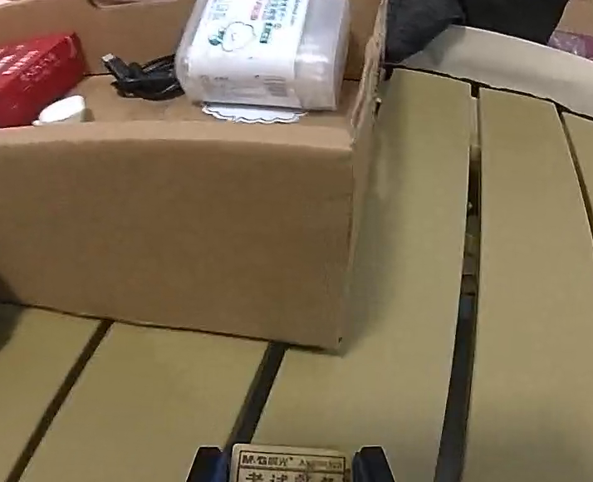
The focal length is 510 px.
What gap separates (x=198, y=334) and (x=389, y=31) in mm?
270

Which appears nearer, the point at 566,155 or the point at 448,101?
the point at 566,155

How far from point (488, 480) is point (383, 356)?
0.051 meters

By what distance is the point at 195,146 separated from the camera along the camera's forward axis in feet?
0.375

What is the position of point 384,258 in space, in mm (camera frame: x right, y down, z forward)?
(33, 6, 190)

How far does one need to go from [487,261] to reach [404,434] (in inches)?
3.32

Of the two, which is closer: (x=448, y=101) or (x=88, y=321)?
(x=88, y=321)

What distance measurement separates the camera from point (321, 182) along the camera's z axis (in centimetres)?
11.5

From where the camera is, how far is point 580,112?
338 millimetres

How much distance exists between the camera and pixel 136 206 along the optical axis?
128 mm

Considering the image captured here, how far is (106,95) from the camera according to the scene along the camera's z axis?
0.298m

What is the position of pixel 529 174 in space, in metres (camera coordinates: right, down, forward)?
(0.117, -0.037, 0.239)

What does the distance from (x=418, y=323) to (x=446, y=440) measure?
4.0 cm

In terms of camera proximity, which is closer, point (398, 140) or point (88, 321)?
point (88, 321)

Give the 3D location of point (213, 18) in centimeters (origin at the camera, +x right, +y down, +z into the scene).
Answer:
(-4.3, -12.1, 25.5)

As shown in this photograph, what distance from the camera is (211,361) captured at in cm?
15.2

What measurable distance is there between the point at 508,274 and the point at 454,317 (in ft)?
0.111

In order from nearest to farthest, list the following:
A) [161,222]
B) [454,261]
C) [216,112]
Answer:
1. [161,222]
2. [454,261]
3. [216,112]

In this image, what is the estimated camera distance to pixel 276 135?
11.2cm

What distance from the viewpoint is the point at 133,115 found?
0.274 meters

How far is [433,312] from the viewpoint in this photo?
0.556ft

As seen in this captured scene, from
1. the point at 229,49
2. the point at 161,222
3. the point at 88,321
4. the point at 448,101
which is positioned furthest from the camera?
the point at 448,101

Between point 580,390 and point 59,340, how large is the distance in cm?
17.5
